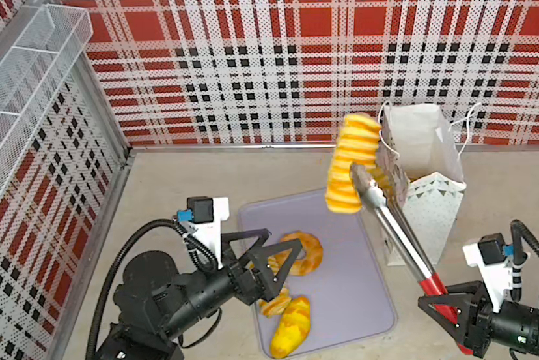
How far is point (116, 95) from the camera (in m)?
1.15
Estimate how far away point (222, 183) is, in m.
1.17
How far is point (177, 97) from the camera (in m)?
1.17
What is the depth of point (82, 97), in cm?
109.3
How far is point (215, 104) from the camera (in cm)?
118.7
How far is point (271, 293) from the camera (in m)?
0.60
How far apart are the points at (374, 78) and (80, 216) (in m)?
0.75
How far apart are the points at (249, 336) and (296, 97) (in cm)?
57.9
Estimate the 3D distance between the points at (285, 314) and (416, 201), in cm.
33.0
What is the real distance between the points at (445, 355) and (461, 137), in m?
0.61
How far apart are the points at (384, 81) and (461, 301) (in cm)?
67.2
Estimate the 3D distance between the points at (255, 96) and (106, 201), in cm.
45.6
